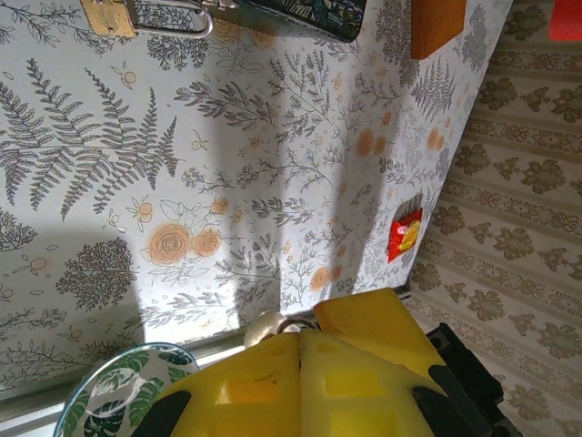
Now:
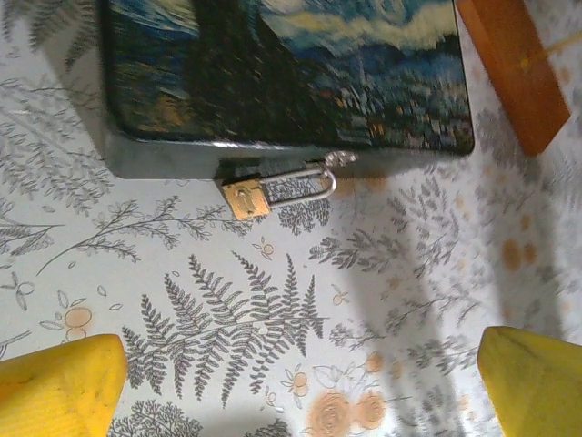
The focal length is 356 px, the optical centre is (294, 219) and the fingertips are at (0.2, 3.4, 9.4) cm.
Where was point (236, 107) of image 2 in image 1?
out of view
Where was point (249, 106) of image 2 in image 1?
out of view
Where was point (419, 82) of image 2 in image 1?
out of view
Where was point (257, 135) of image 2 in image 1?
out of view
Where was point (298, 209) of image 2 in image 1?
[172, 42]
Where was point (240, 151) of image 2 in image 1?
out of view
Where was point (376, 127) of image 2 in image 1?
out of view
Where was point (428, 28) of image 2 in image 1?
out of view
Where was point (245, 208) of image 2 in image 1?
[104, 21]
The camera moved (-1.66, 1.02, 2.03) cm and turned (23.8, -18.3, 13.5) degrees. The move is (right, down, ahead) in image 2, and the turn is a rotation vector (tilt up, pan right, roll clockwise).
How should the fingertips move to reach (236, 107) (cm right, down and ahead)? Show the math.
Match in image 1: out of view, so can't triangulate
Estimated depth ~ 16.9 cm
Right of the camera = (x - centre x) * depth / focal length = (236 - 294) * 16.9 / 356 = -2.8 cm
Down from the camera = (y - centre y) * depth / focal length = (107 - 219) * 16.9 / 356 = -5.3 cm
Offset = (right, down, depth) - fingertips = (-2.8, -5.3, 16.9) - (0.2, 3.4, 9.4) = (-3.0, -8.7, 7.5) cm
Between the fingers? no
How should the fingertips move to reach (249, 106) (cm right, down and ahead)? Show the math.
Match in image 1: out of view, so can't triangulate
Estimated depth ~ 17.2 cm
Right of the camera = (x - centre x) * depth / focal length = (249 - 294) * 17.2 / 356 = -2.2 cm
Down from the camera = (y - centre y) * depth / focal length = (106 - 219) * 17.2 / 356 = -5.5 cm
Offset = (right, down, depth) - fingertips = (-2.2, -5.5, 17.2) - (0.2, 3.4, 9.4) = (-2.4, -8.9, 7.8) cm
Between the fingers? no
